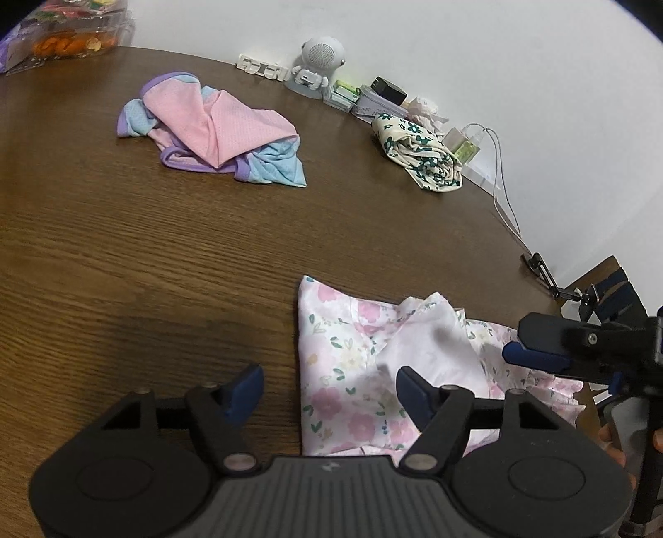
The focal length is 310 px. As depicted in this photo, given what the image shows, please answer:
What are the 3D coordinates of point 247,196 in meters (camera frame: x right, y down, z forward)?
(-0.073, -0.089, 0.251)

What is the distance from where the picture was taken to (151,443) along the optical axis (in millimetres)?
61

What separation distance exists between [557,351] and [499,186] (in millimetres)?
814

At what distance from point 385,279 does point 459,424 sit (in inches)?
8.07

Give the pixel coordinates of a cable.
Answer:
(503,186)

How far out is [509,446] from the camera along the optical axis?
6.1 centimetres

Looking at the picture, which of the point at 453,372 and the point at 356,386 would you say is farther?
the point at 453,372

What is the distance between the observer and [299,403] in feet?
0.559

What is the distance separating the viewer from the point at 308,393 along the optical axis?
0.528 feet

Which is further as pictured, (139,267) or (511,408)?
(139,267)

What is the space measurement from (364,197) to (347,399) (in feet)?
0.846

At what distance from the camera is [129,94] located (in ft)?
0.871

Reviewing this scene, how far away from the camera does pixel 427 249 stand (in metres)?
0.347

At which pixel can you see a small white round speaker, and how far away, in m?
(321, 57), 0.439 m

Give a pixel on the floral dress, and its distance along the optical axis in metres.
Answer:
[352, 372], 0.168 metres

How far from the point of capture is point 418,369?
7.13 inches

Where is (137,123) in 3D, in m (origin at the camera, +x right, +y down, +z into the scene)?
(-0.188, -0.170, 0.217)

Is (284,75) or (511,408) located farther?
(284,75)

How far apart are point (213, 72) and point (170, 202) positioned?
39.7 cm

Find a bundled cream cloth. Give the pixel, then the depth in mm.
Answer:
(419, 152), 448 mm

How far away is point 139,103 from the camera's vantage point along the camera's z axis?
0.219 m

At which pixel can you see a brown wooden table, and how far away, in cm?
(165,257), 18.0 cm
